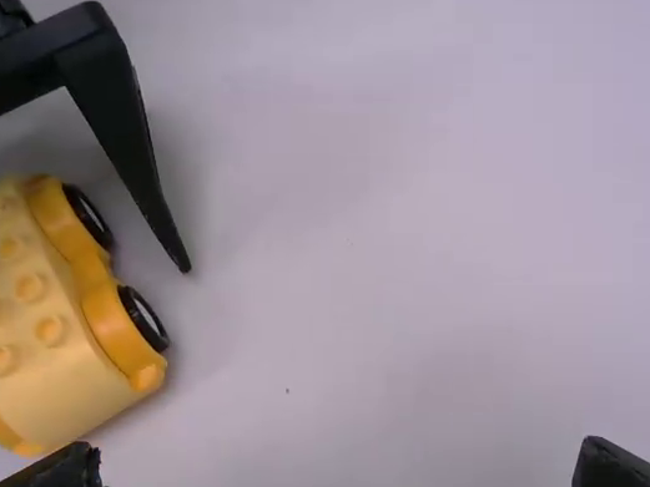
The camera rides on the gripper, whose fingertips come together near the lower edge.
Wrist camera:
> How far is the black wheel located at x=142, y=316 from where the fingertips are? (Unit: cm) Answer in JSON.
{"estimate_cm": 9.6}
> Does the end effector have to travel left to line up with the yellow block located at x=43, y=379? Answer in JSON.
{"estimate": true}
> Tell me the along-axis distance from the gripper's tips to the yellow block. (Unit: cm) Answer in JSON.
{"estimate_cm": 4.5}
